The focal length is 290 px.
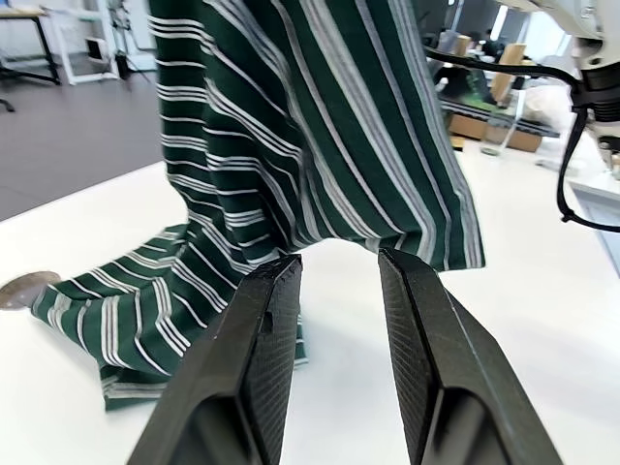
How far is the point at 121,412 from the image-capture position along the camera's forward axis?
19.9 centimetres

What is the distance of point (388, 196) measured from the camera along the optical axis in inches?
4.94

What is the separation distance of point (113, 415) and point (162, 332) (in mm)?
62

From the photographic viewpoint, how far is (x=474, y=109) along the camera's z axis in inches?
30.42

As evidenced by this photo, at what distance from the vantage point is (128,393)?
0.203 m

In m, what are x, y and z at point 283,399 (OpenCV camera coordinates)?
(-0.009, 0.037, 0.072)

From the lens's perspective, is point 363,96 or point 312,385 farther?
point 312,385

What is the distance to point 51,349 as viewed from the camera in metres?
0.227

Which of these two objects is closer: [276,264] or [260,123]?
[276,264]

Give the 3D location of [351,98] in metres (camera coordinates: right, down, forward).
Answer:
(0.012, -0.056, 0.110)

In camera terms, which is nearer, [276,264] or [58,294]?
[276,264]

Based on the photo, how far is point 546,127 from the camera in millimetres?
768

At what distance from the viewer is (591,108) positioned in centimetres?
22.9

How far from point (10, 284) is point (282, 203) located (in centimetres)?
28.6

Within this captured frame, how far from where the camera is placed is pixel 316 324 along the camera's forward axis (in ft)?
0.893

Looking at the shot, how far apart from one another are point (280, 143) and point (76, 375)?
0.230 m

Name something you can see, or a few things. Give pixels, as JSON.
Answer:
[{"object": "hanging cloth", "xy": [290, 126]}]
